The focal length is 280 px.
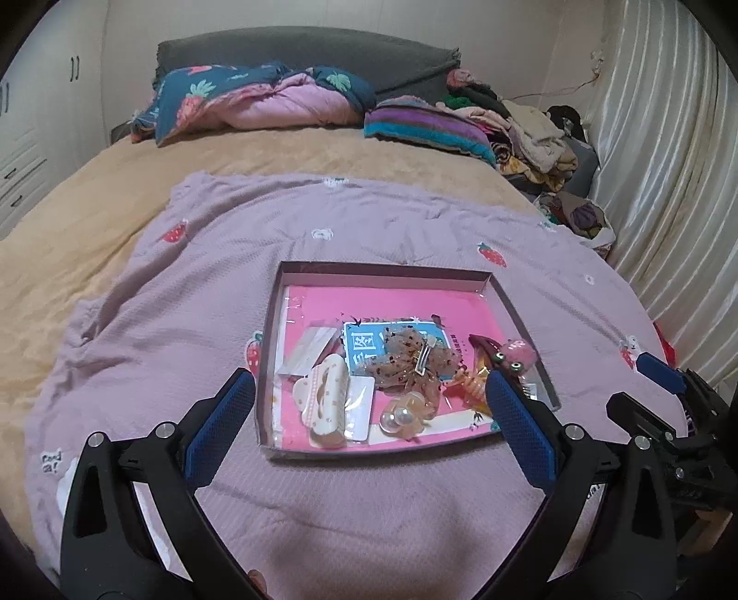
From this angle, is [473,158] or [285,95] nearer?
[285,95]

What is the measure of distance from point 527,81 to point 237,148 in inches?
88.80

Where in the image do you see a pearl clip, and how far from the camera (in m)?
[399, 418], 0.222 m

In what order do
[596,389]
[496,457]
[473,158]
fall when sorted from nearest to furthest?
[496,457] < [596,389] < [473,158]

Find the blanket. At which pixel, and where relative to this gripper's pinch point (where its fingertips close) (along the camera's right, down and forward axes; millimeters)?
[185, 323], offset (-210, -1, 146)

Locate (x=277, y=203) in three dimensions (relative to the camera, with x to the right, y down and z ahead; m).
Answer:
(-0.169, -0.170, 0.494)

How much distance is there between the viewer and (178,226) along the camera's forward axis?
1.221 ft

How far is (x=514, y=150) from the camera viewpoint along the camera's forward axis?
1.426 metres

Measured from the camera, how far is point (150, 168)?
650 millimetres

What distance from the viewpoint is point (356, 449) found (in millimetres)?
225

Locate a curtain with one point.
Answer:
[669,185]

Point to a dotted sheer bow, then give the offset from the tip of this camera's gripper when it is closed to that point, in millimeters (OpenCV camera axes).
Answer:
(411, 365), offset (42, 35, 139)

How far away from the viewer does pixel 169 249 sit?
1.124 feet

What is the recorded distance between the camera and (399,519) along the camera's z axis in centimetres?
18.3

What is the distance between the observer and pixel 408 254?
17.59 inches

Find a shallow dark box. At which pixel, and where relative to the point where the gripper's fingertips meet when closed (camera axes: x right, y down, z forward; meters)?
(383, 269), offset (0.020, -0.067, 0.242)

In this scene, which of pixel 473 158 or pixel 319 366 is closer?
pixel 319 366

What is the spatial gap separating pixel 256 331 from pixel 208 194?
356 mm

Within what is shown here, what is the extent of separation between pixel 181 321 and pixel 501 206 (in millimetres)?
785

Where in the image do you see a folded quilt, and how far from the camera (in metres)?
[258, 102], 0.899 metres

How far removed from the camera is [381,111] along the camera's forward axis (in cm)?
103.2

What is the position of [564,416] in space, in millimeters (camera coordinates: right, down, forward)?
(245, 152, 268)

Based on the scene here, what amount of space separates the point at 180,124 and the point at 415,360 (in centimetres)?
122.1
